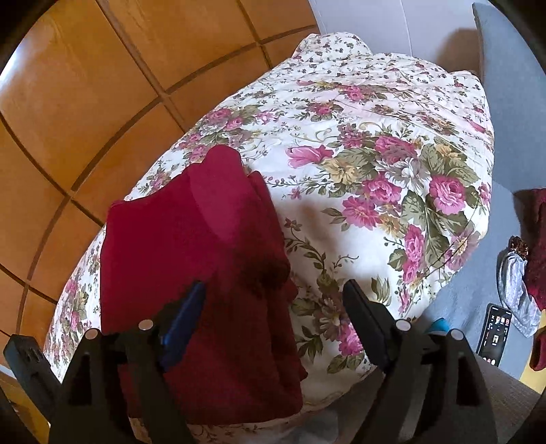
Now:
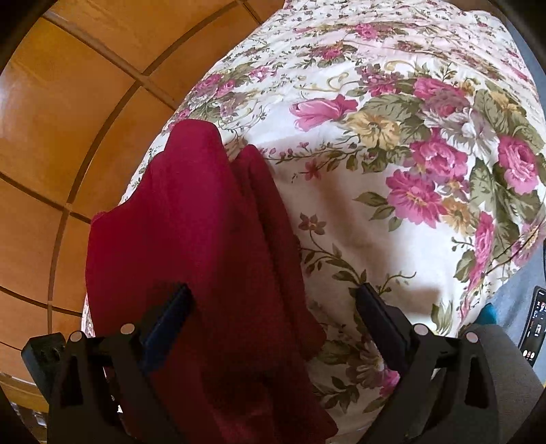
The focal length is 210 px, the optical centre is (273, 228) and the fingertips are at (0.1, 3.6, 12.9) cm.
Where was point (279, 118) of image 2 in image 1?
[277, 156]
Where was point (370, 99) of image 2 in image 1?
[342, 150]
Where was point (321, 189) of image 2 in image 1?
[300, 205]
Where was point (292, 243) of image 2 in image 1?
[279, 234]
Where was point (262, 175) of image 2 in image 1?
[263, 192]
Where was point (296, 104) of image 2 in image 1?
[290, 148]
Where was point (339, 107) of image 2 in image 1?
[320, 154]
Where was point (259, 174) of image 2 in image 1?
[261, 191]
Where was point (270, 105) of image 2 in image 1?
[271, 146]
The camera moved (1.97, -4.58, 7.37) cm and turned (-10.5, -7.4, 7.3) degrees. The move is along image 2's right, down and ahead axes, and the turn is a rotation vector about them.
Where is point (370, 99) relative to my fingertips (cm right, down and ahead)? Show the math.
Same point in image 1: (342, 150)
Lens distortion: too large to triangulate
Depth by eye ≈ 15.7 cm
Right of the camera ≈ 9.3 cm
Down from the camera ≈ -12.3 cm
From the fingertips = (right, down, depth) − fingertips = (9.3, -12.3, 15.7) − (0.1, 3.6, 12.9) = (9.2, -15.9, 2.8) cm
Between the fingers? no
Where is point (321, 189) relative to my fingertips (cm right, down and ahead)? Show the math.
Same point in image 1: (300, 205)
Lens distortion: small
Corrected for the turn = (300, 205) rotated by (10.5, 7.4, -7.3) degrees = (324, 158)
Parallax in y = 158 − 189 = -31 px
Pixels from centre = 158 − 228 = -70 px
Depth = (focal length × move down − pixels from centre × move ahead) ÷ parallax = (210 × (-4.58) − (-70) × 7.37) ÷ (-31) = (-961.8 − (-515.9)) ÷ (-31) = -445.9 ÷ (-31) = 14.4 cm
Right of the camera ≈ 3.4 cm
Down from the camera ≈ -2.8 cm
From the fingertips = (right, down, depth) − fingertips = (3.4, -2.8, 14.4) − (0.1, 3.6, 12.9) = (3.3, -6.4, 1.5) cm
Between the fingers? no
